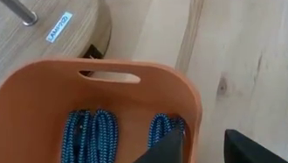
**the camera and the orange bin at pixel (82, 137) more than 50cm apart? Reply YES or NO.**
NO

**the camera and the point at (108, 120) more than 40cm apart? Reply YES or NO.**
NO

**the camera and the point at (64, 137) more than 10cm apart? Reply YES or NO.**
YES

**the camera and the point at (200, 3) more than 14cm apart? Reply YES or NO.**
YES

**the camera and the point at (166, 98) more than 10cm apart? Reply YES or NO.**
YES

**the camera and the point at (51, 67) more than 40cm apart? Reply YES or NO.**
NO

